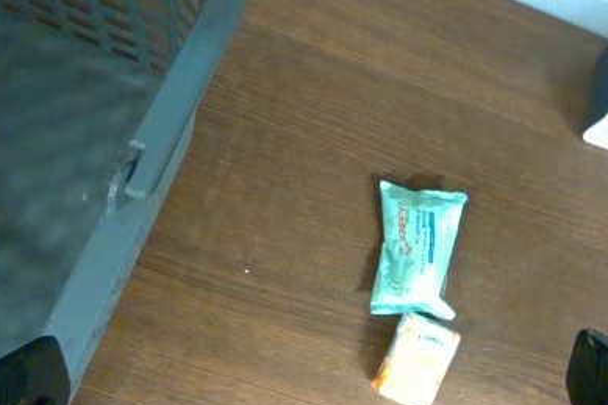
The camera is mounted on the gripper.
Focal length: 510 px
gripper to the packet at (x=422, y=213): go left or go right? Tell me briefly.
Right for the packet at (x=422, y=213).
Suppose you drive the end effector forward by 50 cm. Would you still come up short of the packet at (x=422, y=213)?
No.
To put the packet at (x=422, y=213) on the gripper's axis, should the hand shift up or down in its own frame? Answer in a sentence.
The gripper should go down.
